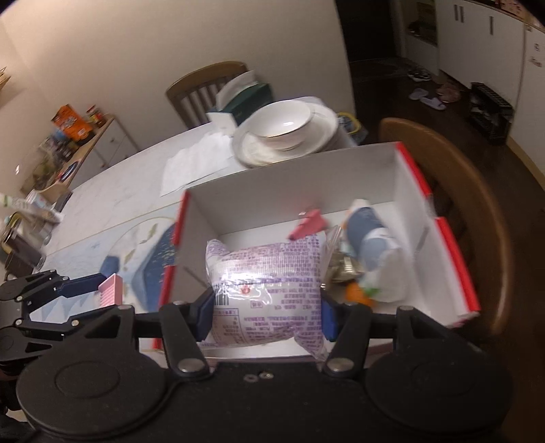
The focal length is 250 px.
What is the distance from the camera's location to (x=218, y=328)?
11.9 cm

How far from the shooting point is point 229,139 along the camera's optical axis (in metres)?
0.560

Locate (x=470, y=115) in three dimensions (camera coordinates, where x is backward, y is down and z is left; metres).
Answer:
(-1.337, -0.917, -1.588)

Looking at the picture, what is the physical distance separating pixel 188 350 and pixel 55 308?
64.8cm

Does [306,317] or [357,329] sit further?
[306,317]

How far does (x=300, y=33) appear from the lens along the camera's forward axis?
3.044ft

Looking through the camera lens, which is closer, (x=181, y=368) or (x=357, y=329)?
(x=181, y=368)

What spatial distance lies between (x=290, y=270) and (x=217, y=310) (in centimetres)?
4.1

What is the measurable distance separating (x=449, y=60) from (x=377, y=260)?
246.1 centimetres

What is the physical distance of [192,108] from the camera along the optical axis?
1.210m

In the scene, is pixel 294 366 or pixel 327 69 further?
pixel 327 69

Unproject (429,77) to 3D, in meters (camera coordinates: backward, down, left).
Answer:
(-1.782, -1.551, -1.621)

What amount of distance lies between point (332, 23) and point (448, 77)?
164.0 cm

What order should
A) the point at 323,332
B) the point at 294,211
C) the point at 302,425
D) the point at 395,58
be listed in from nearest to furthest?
the point at 302,425 < the point at 323,332 < the point at 294,211 < the point at 395,58

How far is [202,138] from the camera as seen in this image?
2.020 feet

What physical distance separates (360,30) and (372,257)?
9.825ft

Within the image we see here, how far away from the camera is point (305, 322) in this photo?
0.372 ft

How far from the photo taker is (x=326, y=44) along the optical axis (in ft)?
3.206

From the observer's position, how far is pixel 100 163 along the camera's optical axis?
102.4 cm

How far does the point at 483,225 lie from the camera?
26.6 centimetres

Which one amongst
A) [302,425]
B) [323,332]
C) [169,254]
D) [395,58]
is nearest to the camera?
[302,425]

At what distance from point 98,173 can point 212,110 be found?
0.826 m

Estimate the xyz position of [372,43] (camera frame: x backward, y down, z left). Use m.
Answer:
(-2.091, -2.150, -1.198)
